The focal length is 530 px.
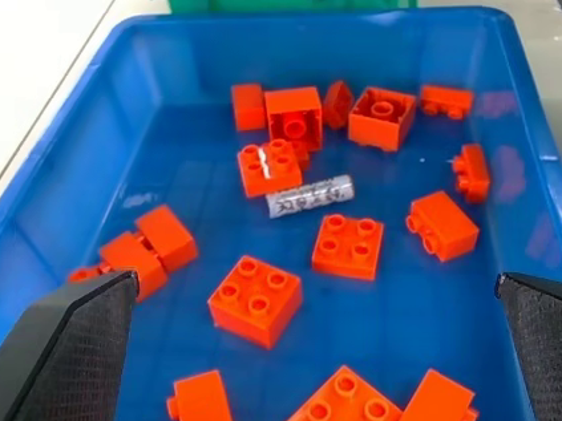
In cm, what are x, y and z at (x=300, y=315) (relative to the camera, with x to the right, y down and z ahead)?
(0.9, 4.7, 22.8)

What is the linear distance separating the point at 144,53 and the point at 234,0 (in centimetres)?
6.4

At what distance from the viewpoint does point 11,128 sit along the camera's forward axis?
347 mm

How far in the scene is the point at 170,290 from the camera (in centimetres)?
24.2

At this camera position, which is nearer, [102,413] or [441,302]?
[102,413]

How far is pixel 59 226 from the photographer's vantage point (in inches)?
9.42

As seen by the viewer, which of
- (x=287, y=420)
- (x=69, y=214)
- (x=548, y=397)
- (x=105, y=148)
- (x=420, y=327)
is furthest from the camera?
(x=105, y=148)

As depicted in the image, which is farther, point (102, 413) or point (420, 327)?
point (420, 327)

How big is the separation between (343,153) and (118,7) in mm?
294

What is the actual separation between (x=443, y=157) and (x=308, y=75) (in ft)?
0.318

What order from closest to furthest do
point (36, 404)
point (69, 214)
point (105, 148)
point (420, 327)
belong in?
point (36, 404), point (420, 327), point (69, 214), point (105, 148)

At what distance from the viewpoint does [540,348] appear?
0.086 metres

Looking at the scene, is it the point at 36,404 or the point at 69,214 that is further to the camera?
the point at 69,214

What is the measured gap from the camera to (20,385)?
2.33 inches

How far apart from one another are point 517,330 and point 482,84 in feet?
0.757

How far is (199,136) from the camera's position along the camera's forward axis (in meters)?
0.322

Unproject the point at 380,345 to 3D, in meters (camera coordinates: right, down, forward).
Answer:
(0.042, 0.057, 0.214)

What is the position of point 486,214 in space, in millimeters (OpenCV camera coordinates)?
(101, 2, 257)

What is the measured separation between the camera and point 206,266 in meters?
0.251

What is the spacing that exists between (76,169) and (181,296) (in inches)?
3.30

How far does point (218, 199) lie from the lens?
28.2 cm

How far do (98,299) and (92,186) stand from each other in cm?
20.0

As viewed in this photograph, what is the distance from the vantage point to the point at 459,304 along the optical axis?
225 millimetres
